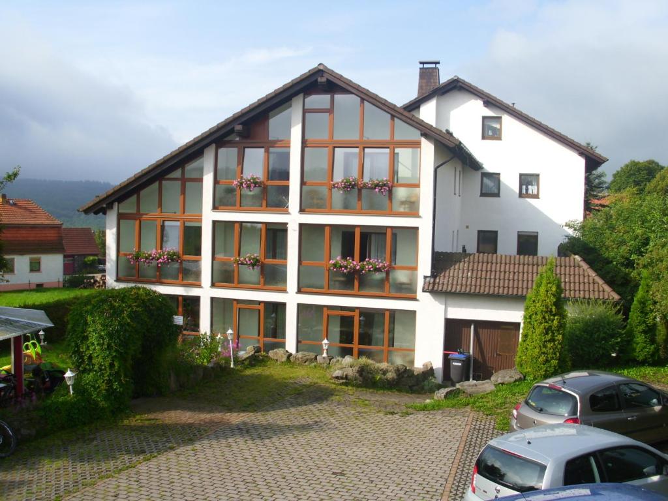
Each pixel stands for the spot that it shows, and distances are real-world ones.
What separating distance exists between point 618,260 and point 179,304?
15.2 m

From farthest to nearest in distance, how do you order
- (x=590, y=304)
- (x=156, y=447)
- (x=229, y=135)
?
(x=229, y=135)
(x=590, y=304)
(x=156, y=447)

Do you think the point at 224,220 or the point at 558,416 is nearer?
the point at 558,416

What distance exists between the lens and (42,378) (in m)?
14.4

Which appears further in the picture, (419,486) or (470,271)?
(470,271)

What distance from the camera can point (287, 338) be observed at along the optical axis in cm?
2134

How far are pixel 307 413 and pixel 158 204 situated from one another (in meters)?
11.3

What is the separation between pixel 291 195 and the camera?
21.0 m

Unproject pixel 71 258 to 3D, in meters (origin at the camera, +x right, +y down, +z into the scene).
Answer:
(-25.65, 0.73, 61.66)

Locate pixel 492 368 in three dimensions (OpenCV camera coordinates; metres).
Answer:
(4.89, 3.66, 19.50)

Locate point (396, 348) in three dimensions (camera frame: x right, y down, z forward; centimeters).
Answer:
(205, 319, 2053)

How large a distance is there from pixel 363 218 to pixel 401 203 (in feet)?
4.31

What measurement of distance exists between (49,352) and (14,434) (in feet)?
29.8

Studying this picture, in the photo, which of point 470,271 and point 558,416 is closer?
point 558,416

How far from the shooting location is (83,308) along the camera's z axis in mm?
13477

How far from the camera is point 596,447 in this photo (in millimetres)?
7738

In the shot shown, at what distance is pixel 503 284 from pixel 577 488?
1378 centimetres

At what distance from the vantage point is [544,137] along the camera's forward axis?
28000 millimetres

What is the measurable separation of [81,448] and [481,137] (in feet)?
73.4

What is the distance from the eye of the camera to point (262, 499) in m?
9.27

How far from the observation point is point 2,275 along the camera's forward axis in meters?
21.3

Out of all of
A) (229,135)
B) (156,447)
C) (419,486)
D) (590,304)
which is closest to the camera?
(419,486)

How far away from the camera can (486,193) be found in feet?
94.4
